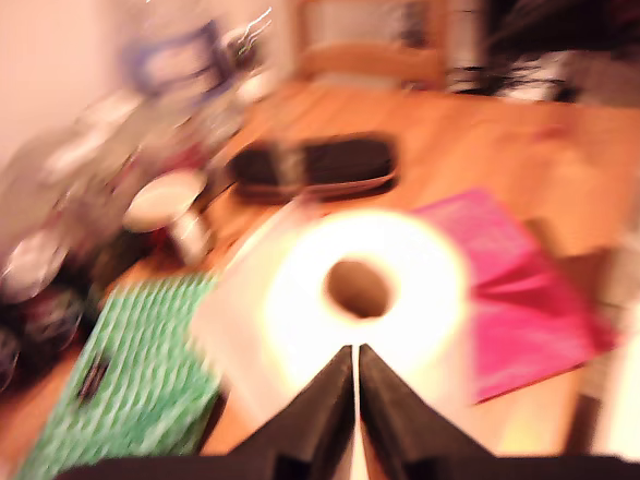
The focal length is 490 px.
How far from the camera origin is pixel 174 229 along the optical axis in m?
0.560

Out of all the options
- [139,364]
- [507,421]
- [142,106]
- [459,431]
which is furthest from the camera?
[142,106]

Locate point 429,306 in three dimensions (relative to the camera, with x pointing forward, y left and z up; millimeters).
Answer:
(198, -44, -27)

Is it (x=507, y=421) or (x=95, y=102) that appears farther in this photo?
(x=95, y=102)

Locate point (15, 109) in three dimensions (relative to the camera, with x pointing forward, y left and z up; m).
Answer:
(0.684, 0.407, 0.174)

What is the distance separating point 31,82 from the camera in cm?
69.2

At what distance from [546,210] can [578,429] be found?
260mm

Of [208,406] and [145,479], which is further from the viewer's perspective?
[208,406]

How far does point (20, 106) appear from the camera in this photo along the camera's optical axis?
68.8cm

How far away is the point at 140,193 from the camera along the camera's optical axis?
1.952ft

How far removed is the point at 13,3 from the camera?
0.652m

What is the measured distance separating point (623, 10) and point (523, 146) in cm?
33.9

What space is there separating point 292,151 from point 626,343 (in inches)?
17.41

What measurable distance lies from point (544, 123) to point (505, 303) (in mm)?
334

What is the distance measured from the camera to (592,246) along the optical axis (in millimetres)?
492

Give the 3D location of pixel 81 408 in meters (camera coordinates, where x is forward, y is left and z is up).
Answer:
(0.446, 0.212, -0.150)

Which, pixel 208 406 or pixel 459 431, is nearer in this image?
pixel 459 431

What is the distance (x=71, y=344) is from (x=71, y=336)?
1.1 centimetres

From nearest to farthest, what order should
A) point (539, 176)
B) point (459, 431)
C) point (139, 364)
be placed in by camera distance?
point (459, 431)
point (139, 364)
point (539, 176)

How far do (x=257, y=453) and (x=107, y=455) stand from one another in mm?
370

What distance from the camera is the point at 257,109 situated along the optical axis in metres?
0.882

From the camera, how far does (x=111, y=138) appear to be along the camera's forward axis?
0.626m

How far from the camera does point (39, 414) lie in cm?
48.0
